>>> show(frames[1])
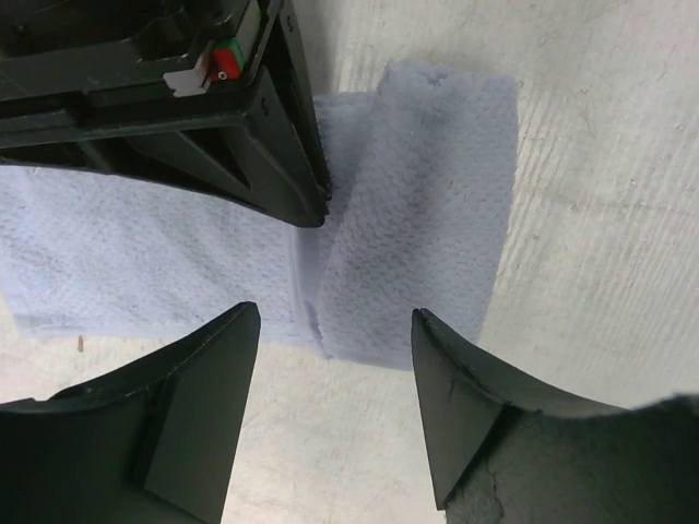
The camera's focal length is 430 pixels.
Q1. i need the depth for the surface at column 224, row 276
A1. about 22.3 cm

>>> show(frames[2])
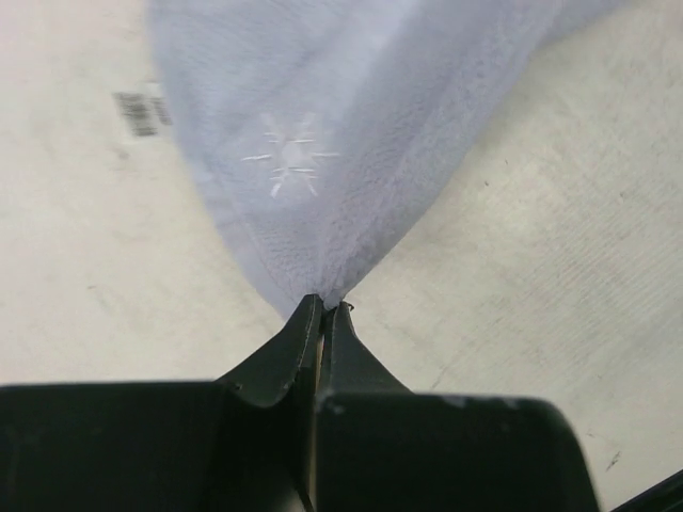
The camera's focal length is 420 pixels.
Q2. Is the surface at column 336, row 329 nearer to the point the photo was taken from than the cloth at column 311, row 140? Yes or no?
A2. yes

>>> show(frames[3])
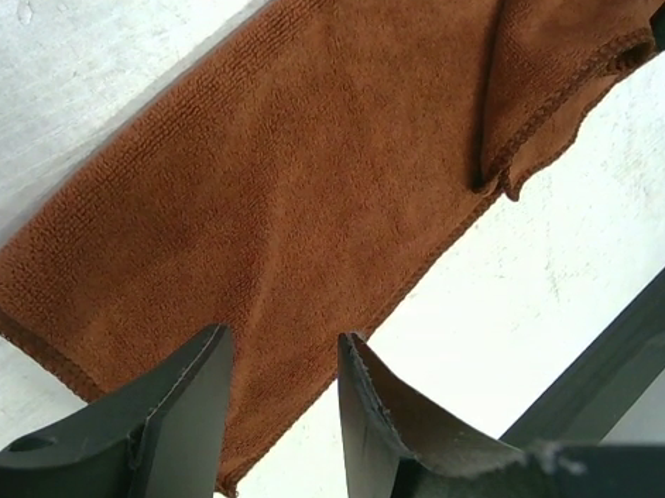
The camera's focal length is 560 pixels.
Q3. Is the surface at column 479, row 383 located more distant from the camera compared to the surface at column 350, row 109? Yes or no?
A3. yes

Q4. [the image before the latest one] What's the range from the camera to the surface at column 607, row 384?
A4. about 26.9 cm

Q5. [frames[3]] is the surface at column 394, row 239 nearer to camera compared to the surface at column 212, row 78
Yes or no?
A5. no

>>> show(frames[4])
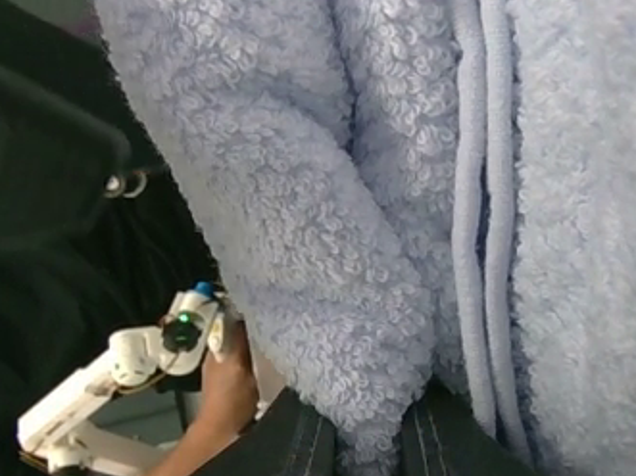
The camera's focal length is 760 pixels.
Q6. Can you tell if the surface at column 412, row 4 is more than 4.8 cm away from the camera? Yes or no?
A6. yes

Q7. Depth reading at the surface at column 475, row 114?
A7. about 11.0 cm

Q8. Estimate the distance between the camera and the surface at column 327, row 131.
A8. about 11.8 cm

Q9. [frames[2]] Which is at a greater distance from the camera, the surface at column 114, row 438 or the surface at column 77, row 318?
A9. the surface at column 77, row 318

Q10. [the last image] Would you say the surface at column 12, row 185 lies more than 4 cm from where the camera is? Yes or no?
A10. yes

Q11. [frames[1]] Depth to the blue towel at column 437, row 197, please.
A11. about 17.0 cm

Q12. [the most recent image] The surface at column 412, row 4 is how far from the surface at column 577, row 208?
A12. about 4.1 cm

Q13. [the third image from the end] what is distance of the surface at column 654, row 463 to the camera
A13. about 28.8 cm

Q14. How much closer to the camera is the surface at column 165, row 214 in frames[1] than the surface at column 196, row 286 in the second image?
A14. 6.1 cm

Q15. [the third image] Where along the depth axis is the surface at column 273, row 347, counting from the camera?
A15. about 22.5 cm

